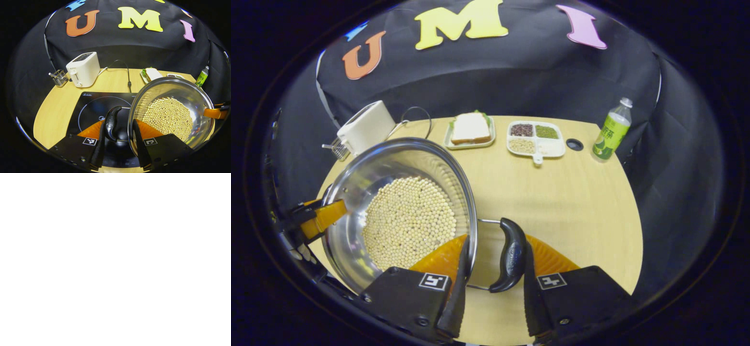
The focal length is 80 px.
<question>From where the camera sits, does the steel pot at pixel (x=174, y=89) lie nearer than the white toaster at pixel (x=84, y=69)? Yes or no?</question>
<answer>Yes.</answer>
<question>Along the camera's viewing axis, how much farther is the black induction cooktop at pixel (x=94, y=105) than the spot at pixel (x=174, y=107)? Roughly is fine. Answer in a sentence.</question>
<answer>It's 9cm farther away.</answer>
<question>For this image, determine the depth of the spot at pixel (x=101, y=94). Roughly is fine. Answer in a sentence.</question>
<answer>It's 30cm away.</answer>
